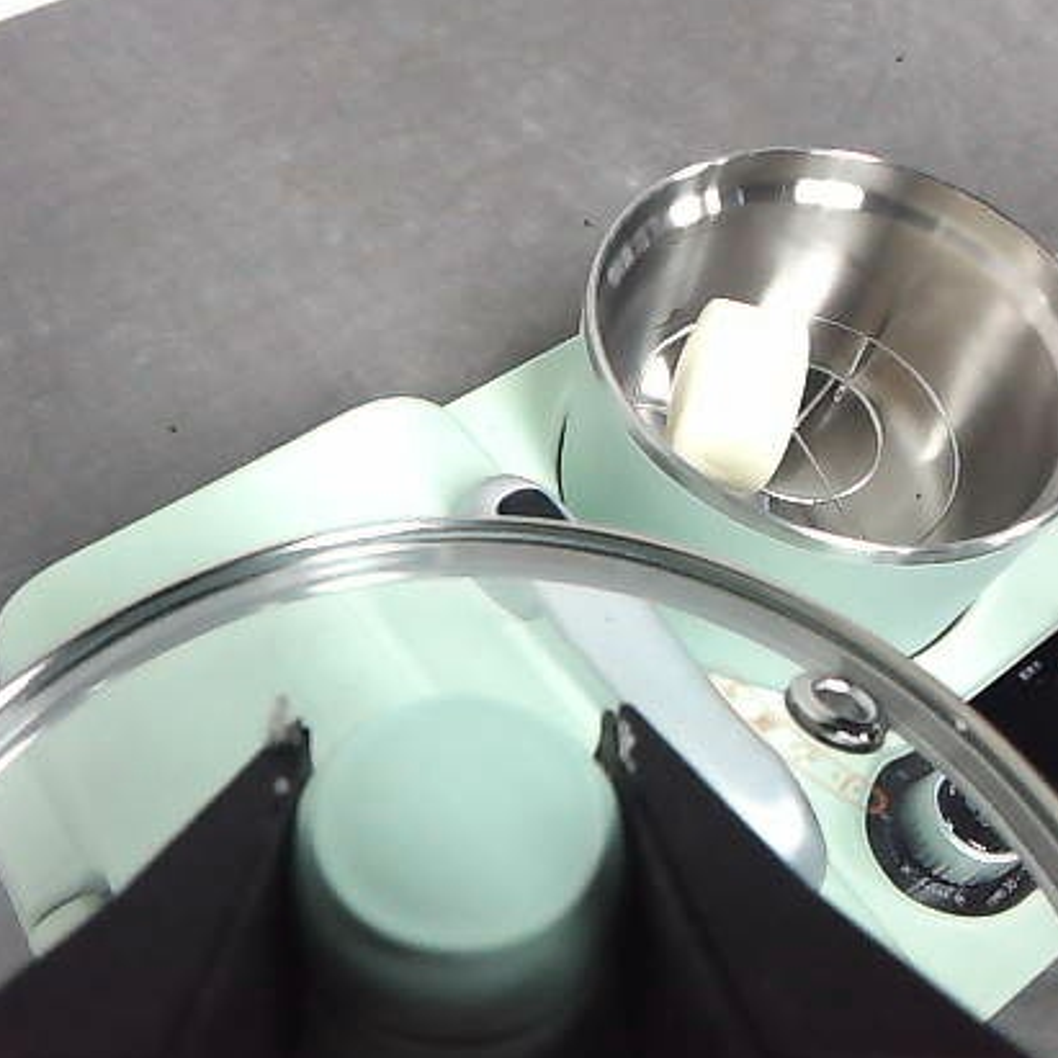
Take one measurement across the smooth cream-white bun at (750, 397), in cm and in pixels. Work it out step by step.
Physical span ≈ 3.9 cm
Endpoints: (672, 385), (799, 406)
Span in pixels = sqrt((799 - 672)^2 + (406 - 385)^2) = 129 px
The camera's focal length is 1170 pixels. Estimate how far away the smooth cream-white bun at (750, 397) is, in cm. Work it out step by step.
Depth = focal length * physical span / span in pixels = 1170 * 3.9 / 129 = 35.4 cm
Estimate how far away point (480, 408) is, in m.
0.430
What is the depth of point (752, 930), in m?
0.080
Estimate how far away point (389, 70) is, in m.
0.627
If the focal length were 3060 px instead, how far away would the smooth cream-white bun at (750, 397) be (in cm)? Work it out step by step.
Depth = focal length * physical span / span in pixels = 3060 * 3.9 / 129 = 92.5 cm
